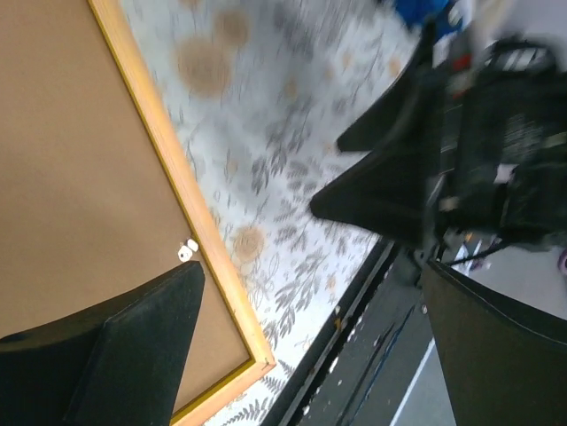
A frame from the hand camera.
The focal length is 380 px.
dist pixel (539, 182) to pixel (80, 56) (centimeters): 38.8
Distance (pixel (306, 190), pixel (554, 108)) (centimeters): 20.5
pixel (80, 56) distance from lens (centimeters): 25.7
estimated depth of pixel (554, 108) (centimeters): 18.8
